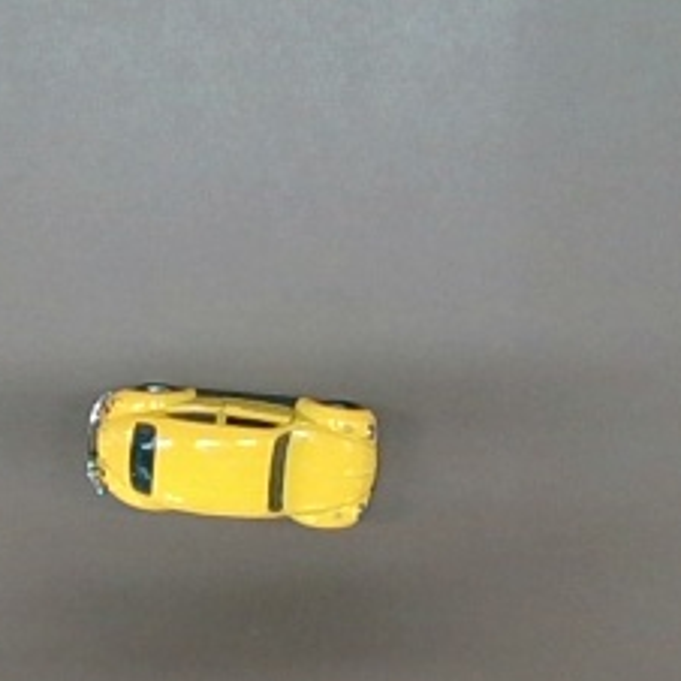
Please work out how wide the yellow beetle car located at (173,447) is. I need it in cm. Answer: Somewhere near 4.6 cm.
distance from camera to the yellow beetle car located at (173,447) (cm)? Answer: 42.2 cm.
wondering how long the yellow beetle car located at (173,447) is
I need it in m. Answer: Around 0.105 m long.
